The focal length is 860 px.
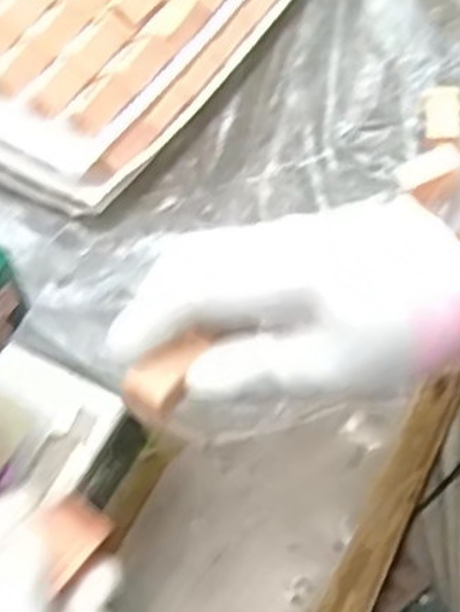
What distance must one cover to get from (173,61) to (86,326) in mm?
164

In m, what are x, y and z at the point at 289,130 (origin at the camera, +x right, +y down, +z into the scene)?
(0.036, -0.107, 0.515)

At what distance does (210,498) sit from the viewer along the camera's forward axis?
42.0 cm

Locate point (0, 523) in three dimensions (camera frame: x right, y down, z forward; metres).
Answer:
(-0.082, 0.078, 0.315)

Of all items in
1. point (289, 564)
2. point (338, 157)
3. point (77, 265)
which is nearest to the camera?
point (289, 564)

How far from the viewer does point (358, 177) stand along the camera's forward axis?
0.49 m

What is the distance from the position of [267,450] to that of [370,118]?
0.699 feet

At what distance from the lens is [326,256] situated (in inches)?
12.05

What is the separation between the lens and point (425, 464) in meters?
0.40

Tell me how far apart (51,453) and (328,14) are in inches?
13.47

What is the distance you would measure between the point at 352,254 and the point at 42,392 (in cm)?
17.5

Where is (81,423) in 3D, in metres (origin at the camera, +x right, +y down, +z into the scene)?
(-0.067, 0.053, 0.393)

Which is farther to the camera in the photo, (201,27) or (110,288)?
(201,27)

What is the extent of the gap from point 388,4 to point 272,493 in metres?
0.31

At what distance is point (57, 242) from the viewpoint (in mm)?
456

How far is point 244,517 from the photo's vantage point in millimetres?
414

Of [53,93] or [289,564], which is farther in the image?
[53,93]

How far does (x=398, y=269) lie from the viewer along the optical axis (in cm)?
29.8

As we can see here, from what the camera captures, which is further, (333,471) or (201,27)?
(201,27)

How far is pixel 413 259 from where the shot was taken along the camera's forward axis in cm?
29.9

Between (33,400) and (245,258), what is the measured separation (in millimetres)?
142

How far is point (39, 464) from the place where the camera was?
0.39 meters

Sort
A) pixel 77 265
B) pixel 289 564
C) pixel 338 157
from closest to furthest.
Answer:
pixel 289 564, pixel 77 265, pixel 338 157
